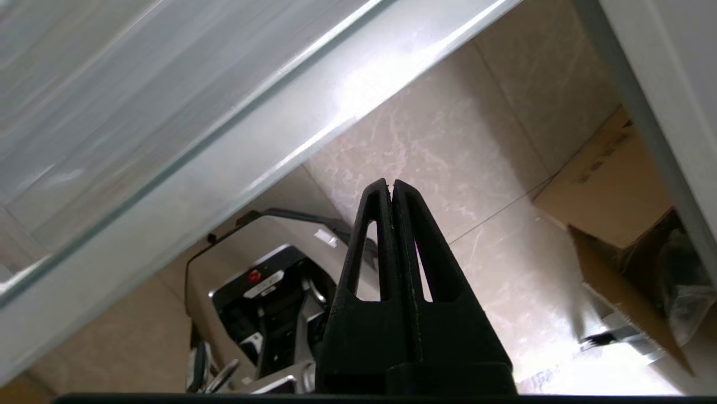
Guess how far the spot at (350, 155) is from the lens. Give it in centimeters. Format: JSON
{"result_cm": 103.4}
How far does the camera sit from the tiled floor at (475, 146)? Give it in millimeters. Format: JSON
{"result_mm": 1027}
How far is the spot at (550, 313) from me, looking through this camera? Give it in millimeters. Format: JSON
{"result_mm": 1183}
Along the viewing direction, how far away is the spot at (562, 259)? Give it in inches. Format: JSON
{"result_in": 44.5}
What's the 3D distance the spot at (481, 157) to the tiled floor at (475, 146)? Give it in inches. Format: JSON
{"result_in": 1.5}
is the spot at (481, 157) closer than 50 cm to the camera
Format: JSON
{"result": false}
